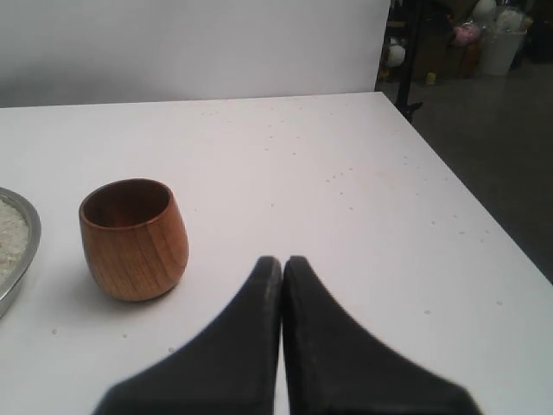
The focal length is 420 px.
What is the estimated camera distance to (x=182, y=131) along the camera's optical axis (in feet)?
1.90

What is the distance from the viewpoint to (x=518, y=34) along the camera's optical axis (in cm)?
320.8

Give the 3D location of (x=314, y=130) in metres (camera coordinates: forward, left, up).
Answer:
(0.588, -0.054, 0.083)

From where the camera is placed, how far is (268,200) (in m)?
0.45

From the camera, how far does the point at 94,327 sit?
0.32 metres

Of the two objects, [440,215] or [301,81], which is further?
[301,81]

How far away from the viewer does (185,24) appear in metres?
0.63

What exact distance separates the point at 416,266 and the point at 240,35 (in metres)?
0.44

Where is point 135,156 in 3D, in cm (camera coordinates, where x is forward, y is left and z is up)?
(52.1, 17.1, 4.3)

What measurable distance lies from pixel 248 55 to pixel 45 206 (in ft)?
1.22

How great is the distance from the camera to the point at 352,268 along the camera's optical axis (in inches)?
14.57

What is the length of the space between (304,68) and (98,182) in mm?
370

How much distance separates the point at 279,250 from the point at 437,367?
0.515 feet

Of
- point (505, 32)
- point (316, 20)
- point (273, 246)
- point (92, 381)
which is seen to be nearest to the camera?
point (92, 381)

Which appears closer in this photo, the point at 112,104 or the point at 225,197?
the point at 225,197

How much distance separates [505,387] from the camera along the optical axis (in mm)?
283

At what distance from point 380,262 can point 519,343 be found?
0.383 feet

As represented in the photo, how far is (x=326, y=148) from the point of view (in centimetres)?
54.7

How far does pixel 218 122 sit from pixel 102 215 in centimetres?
29.4

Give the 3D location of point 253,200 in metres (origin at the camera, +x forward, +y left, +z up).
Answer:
(0.450, 0.023, -0.010)

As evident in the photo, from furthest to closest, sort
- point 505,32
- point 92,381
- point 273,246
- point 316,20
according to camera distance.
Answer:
point 505,32 → point 316,20 → point 273,246 → point 92,381

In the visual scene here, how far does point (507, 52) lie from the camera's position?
3278 millimetres

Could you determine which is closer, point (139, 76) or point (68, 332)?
point (68, 332)
